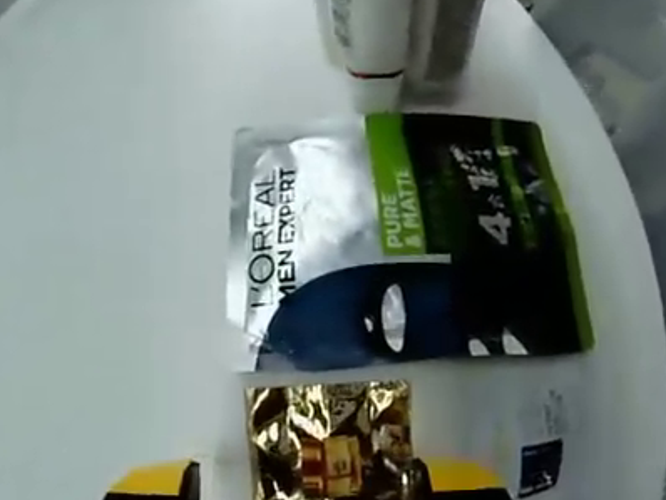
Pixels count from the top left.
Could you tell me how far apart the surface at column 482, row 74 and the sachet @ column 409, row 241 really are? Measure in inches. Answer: 5.0 inches
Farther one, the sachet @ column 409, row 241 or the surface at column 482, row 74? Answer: The surface at column 482, row 74
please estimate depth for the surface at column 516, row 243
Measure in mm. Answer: 140 millimetres
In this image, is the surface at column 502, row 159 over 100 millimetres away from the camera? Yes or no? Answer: Yes
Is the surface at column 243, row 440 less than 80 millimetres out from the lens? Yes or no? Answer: No
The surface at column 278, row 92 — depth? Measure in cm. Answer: 18.2 centimetres
